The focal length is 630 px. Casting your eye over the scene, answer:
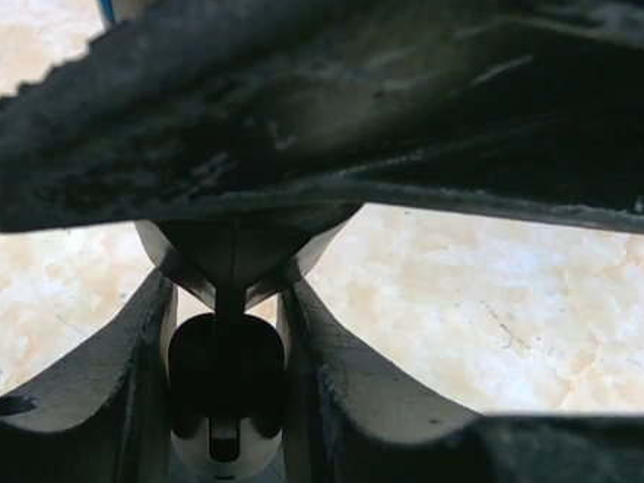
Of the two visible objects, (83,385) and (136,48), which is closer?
(136,48)

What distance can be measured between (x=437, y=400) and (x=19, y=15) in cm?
44.7

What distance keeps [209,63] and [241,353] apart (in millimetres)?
80

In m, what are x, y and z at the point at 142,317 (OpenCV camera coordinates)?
(-0.033, 0.014, 0.111)

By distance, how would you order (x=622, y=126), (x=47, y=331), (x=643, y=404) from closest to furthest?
(x=622, y=126) < (x=47, y=331) < (x=643, y=404)

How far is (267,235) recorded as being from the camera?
3.83 inches

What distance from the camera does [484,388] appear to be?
311 millimetres

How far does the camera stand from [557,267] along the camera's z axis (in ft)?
1.202

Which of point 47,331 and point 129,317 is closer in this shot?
point 129,317

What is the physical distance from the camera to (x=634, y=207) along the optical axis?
7.0 centimetres

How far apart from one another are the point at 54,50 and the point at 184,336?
0.361 meters

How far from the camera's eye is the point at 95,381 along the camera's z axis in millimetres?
83

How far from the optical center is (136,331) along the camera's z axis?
10.4cm

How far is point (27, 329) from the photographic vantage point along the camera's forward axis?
281 millimetres

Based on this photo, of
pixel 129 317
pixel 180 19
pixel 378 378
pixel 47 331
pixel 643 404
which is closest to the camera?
pixel 180 19

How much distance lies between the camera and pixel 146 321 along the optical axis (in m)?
0.109

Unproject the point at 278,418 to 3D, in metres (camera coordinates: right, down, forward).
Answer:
(-0.009, 0.034, 0.123)

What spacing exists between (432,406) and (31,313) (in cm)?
25.6

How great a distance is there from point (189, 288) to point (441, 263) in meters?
0.256

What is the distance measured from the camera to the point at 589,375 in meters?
0.328

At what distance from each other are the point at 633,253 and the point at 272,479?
246 mm

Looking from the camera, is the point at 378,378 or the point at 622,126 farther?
the point at 378,378

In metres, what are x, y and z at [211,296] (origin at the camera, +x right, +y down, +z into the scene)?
(-0.020, 0.010, 0.110)
